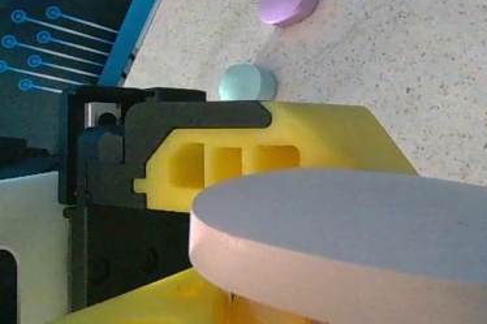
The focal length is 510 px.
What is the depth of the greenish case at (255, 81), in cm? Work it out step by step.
Actual size ≈ 5.7 cm
Opposite edges: (219, 81), (276, 81)
Size in the image = 276 − 219 = 57 px
Distance = focal length × actual size ÷ size in the image = 510 × 5.7 ÷ 57 = 51.0 cm
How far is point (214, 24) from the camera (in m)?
0.571
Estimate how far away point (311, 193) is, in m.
0.079
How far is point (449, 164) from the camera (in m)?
0.354
